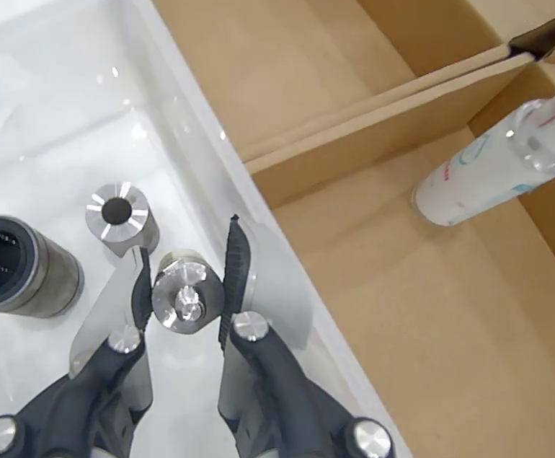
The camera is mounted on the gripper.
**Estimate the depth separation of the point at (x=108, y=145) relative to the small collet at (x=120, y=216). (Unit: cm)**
6 cm farther.

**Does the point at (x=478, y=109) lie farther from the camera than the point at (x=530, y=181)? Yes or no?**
Yes.

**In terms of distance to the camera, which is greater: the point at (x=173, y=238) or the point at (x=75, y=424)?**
I think the point at (x=173, y=238).

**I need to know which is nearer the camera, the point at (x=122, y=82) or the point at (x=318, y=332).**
The point at (x=318, y=332) is in front.

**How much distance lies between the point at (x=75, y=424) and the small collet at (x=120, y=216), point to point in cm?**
approx 15 cm

